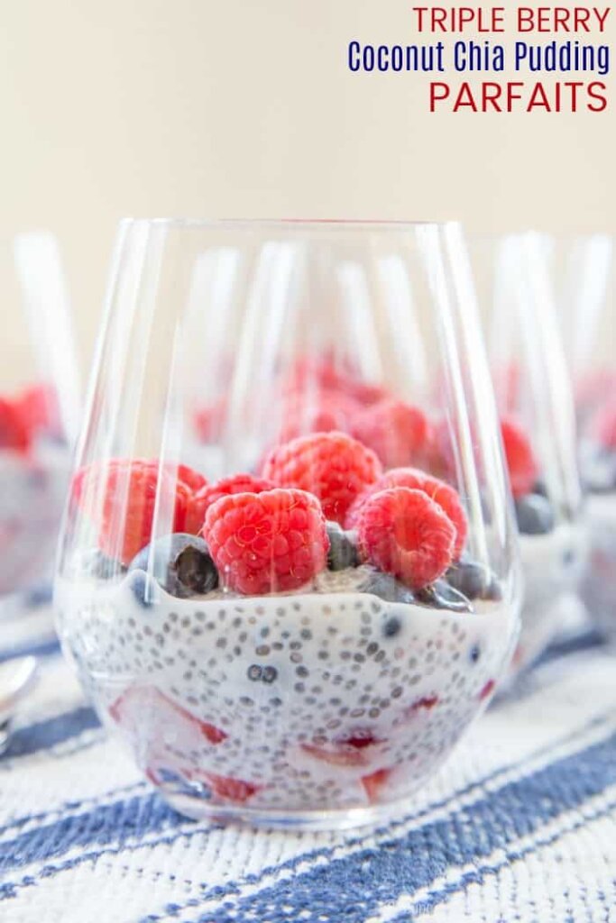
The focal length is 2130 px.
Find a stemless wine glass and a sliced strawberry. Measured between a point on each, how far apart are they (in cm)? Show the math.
Stemless wine glass: pixel (287, 515), depth ≈ 40.0 cm
Sliced strawberry: pixel (159, 714), depth ≈ 41.7 cm
Difference across the image ≈ 4.7 cm
Depth difference = 41.7 - 40.0 = 1.7 cm
Straight-line distance = √(difference across the image² + depth difference²) = √(4.7² + 1.7²) = 5.0 cm
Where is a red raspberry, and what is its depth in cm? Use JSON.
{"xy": [267, 540], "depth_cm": 39.7}
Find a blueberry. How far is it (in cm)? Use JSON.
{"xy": [179, 565], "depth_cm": 40.5}
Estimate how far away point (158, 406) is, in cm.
42.4
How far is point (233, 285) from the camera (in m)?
0.505
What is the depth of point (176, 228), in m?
0.430
